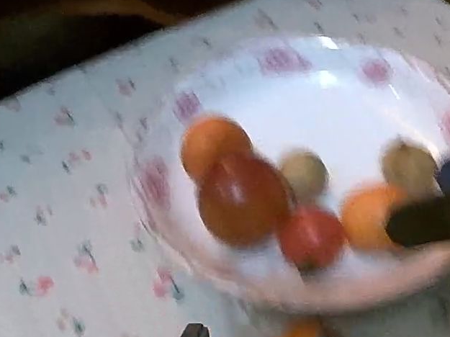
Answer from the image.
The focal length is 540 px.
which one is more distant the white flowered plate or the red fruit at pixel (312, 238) The white flowered plate
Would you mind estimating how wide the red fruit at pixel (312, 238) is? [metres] ~0.028 m
